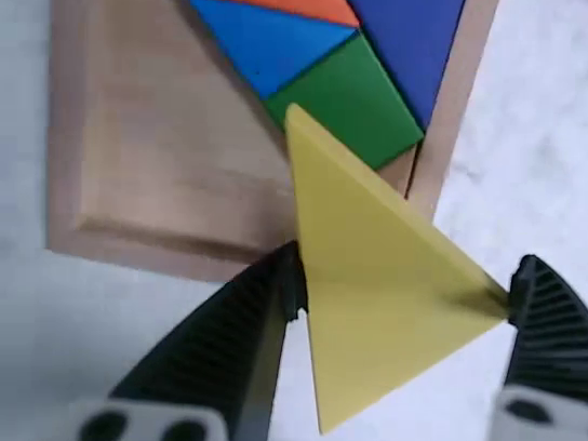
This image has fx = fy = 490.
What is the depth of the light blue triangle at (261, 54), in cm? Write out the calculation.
True size ≈ 2.3 cm
Endpoints: (254, 89), (272, 10)
Size in the image = √((272 - 254)² + (89 - 10)²) = 81 px
Depth = focal length × true size / size in the image = 490 × 2.3 / 81 = 13.9 cm
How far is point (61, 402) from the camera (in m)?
0.19
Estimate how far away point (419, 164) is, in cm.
15.3
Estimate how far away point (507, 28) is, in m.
0.15
